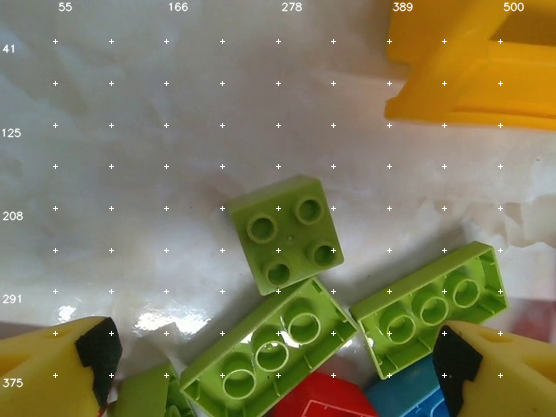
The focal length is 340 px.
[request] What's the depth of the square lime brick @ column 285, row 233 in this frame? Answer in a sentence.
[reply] From where the picture was taken, the square lime brick @ column 285, row 233 is about 112 millimeters away.
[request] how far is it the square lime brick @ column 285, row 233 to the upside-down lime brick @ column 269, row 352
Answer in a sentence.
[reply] Going straight from the square lime brick @ column 285, row 233 to the upside-down lime brick @ column 269, row 352 covers 52 millimeters.
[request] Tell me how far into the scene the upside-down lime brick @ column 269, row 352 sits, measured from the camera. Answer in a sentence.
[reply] The range from the camera to the upside-down lime brick @ column 269, row 352 is 133 millimeters.
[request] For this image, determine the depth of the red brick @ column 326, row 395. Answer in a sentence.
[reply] The camera depth at the red brick @ column 326, row 395 is 129 millimeters.
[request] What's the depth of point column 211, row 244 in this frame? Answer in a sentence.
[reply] The z-distance from the camera to point column 211, row 244 is 128 millimeters.
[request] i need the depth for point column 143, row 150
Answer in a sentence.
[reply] Along the camera's viewing axis, point column 143, row 150 is 117 millimeters out.
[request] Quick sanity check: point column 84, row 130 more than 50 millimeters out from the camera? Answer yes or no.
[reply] Yes.
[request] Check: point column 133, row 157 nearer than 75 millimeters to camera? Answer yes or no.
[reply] No.
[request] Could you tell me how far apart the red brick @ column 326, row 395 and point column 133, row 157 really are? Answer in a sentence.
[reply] The real-world distance between the red brick @ column 326, row 395 and point column 133, row 157 is approximately 112 millimeters.
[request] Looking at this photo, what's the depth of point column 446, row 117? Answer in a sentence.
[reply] From where the picture was taken, point column 446, row 117 is about 102 millimeters away.
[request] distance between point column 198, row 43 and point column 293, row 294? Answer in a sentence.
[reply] The estimated distance from point column 293, row 294 to point column 198, row 43 is 93 millimeters.
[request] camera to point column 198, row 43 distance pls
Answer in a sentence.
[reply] Along the camera's viewing axis, point column 198, row 43 is 114 millimeters out.
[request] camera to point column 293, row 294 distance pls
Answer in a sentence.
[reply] The z-distance from the camera to point column 293, row 294 is 123 millimeters.
